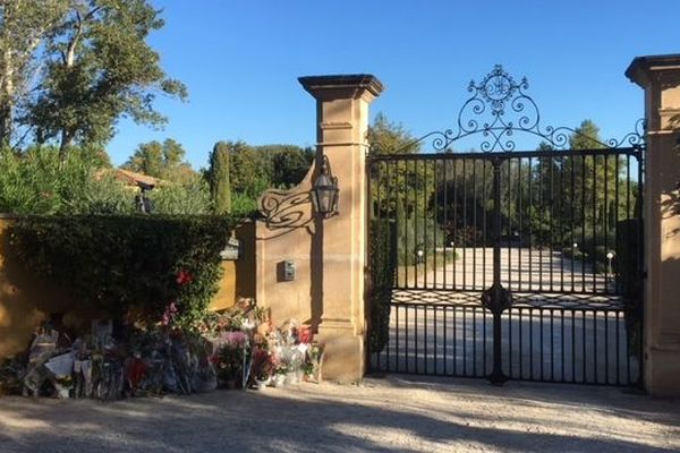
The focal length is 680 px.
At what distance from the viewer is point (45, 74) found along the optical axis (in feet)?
80.5

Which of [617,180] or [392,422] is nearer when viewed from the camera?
[392,422]

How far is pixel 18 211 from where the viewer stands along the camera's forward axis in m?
9.79

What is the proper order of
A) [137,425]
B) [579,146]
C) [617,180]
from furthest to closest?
[579,146] → [617,180] → [137,425]

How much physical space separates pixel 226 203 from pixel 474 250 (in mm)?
15990

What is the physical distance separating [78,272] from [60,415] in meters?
1.56

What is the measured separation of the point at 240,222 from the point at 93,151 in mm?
6777

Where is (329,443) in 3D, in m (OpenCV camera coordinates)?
(-0.08, 1.68, 5.30)

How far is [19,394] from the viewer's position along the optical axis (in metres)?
6.89

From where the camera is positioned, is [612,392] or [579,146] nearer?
[612,392]

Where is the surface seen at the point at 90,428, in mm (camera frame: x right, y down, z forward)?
(-2101, 1701, 5746)

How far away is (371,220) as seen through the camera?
7.89 metres

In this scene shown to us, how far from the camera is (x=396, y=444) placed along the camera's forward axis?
207 inches

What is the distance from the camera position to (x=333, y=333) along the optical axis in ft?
24.8

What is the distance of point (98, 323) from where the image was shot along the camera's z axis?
754 cm

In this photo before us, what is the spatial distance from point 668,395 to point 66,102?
73.9 feet

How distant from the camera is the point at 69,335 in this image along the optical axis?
754 cm

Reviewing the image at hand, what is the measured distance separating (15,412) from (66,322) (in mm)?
1500

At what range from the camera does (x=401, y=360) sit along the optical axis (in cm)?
891

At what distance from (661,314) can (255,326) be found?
13.7ft

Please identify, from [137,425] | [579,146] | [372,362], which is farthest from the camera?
[579,146]

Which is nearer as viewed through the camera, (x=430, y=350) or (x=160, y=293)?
(x=160, y=293)

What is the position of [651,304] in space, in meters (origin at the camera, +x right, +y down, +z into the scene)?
(3.09, 0.77, 6.80)
